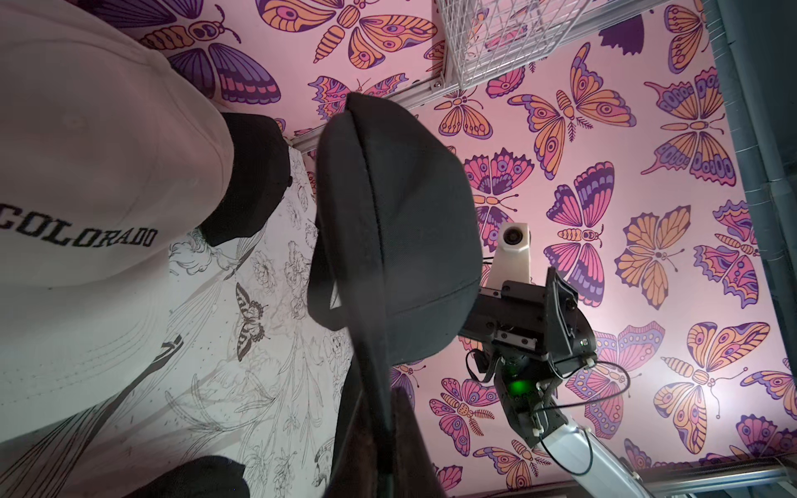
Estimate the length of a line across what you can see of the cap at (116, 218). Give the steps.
Actual size ≈ 22.2 cm
Edge pixels: (116, 30), (116, 392)
Size in pixels = 392 - 30 = 362 px
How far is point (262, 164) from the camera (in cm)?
35.7
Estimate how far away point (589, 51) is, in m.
0.63
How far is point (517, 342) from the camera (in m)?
0.29
